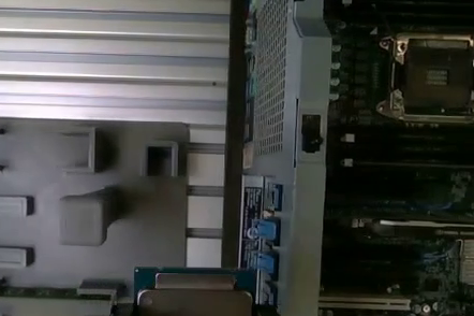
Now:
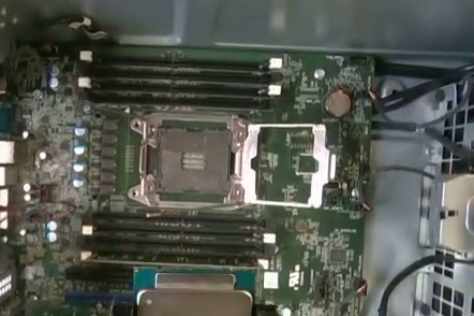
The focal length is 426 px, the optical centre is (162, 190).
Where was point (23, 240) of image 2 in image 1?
hidden
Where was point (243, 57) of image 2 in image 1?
out of view
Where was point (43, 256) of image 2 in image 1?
hidden
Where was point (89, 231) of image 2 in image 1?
[351, 139]
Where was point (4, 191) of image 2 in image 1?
hidden
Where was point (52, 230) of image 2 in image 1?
hidden
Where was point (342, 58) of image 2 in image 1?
out of view
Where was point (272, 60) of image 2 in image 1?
out of view
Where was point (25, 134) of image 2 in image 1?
hidden
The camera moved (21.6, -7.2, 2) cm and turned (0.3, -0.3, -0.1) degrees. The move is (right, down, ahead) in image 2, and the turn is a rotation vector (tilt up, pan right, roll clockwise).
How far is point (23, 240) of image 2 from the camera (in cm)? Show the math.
Same point in image 1: hidden, so can't triangulate
Depth by eye ≈ 34.8 cm
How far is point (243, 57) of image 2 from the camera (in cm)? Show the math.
Same point in image 1: out of view, so can't triangulate
Depth by eye ≈ 33.9 cm
